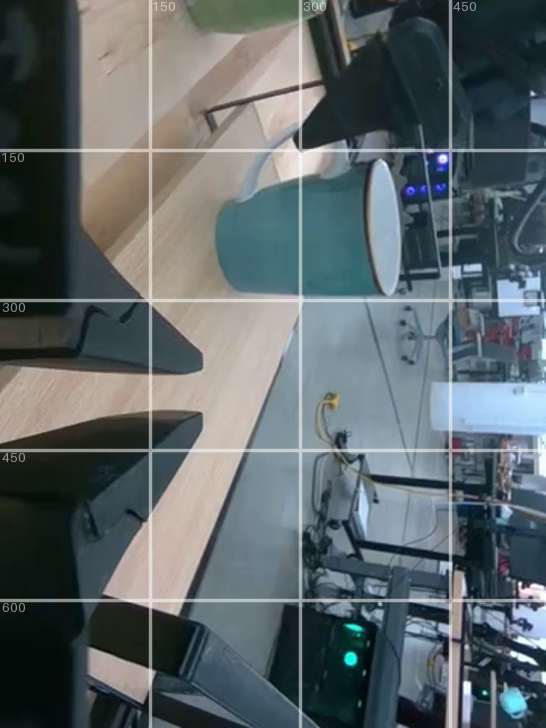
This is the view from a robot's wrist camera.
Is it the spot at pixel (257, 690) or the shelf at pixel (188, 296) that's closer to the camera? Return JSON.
{"result": "spot at pixel (257, 690)"}

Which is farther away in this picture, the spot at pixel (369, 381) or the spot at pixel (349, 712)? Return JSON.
{"result": "spot at pixel (369, 381)"}

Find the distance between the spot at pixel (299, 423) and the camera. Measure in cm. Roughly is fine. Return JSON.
{"result_cm": 269}

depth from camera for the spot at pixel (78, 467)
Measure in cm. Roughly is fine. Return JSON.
{"result_cm": 7}

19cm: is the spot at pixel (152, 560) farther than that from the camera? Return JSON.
{"result": true}

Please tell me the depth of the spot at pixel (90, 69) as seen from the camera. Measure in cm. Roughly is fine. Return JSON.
{"result_cm": 30}

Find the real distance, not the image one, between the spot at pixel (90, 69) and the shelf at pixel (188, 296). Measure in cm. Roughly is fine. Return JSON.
{"result_cm": 15}

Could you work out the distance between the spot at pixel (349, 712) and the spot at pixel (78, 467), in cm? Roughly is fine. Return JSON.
{"result_cm": 264}

